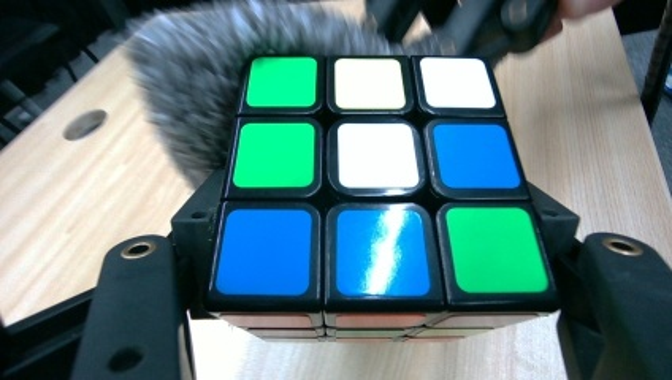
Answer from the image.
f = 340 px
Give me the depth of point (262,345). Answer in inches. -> Roughly 7.7 in.
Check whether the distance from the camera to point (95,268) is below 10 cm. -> no
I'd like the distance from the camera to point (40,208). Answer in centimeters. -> Somewhere near 30.9 cm.
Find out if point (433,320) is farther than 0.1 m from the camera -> no
